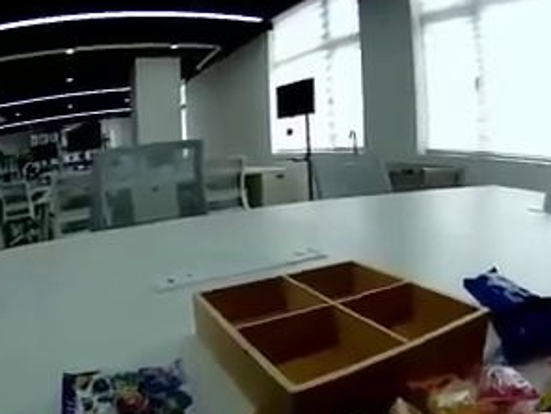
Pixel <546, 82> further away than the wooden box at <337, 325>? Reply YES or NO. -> YES
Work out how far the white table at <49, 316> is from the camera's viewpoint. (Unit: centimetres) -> 44.6
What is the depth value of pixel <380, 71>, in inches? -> 126.7
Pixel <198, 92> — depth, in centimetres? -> 666.9
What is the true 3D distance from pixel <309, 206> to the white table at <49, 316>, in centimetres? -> 89.6
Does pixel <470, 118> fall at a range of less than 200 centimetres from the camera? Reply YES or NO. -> NO
